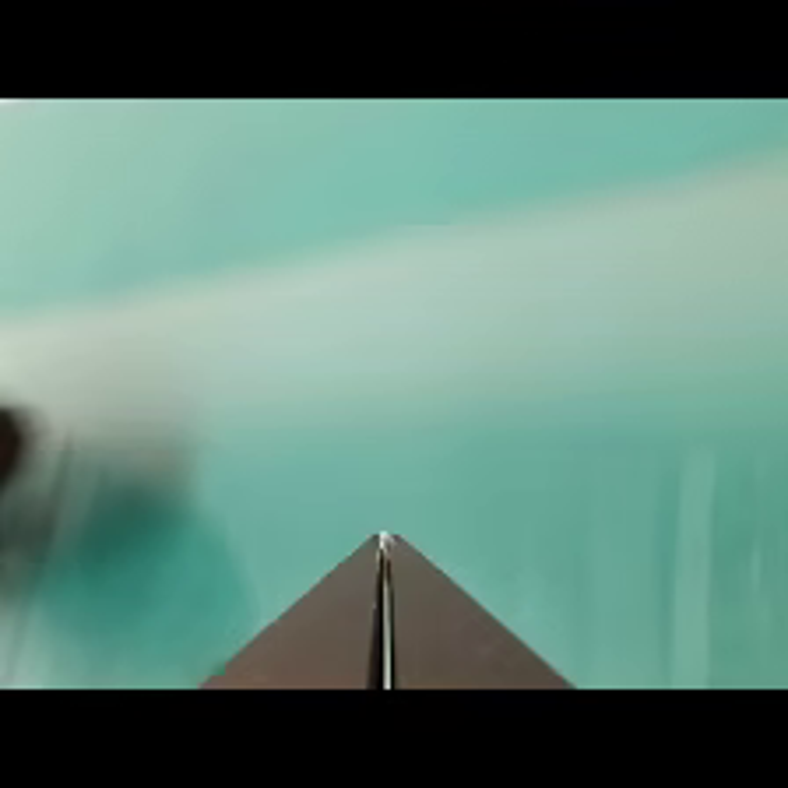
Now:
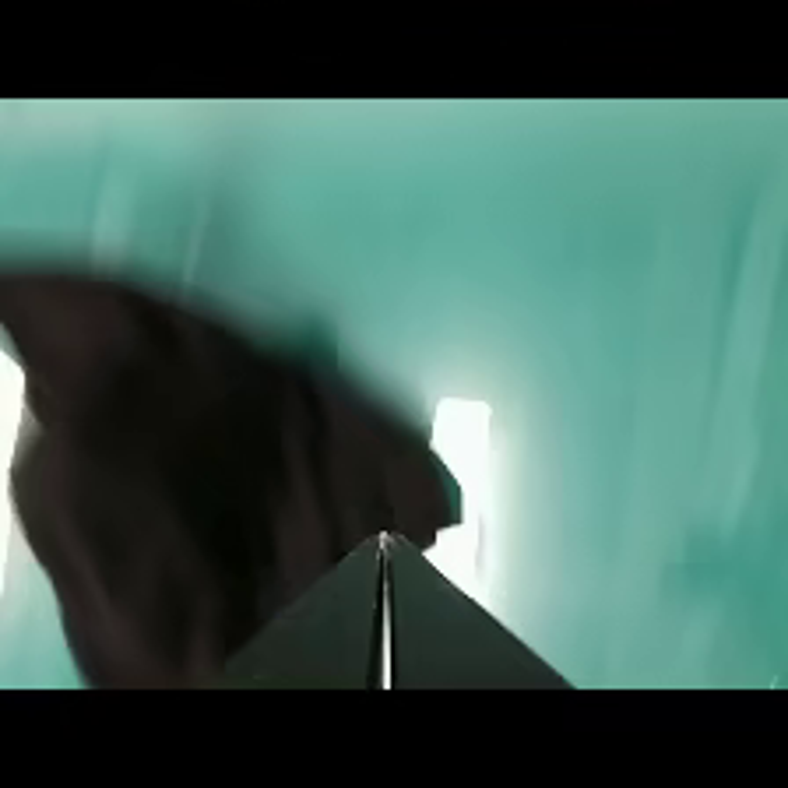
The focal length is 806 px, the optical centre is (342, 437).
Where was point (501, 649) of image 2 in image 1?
on the gripper
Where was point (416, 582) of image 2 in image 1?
on the gripper
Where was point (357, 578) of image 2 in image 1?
on the gripper
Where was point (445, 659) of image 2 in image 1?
on the gripper
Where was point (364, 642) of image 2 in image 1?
on the gripper
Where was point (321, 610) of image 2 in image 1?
on the gripper
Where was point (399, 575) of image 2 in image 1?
on the gripper
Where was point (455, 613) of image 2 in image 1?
on the gripper
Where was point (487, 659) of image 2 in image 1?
on the gripper
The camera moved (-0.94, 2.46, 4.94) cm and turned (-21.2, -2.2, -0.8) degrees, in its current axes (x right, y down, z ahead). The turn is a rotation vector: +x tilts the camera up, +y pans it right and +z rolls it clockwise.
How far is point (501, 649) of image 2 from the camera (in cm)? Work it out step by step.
Match in image 1: it moves with the camera, so can't triangulate
Estimated depth ≈ 11.6 cm
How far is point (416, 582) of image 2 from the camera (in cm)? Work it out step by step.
Match in image 1: it moves with the camera, so can't triangulate
Estimated depth ≈ 14.2 cm
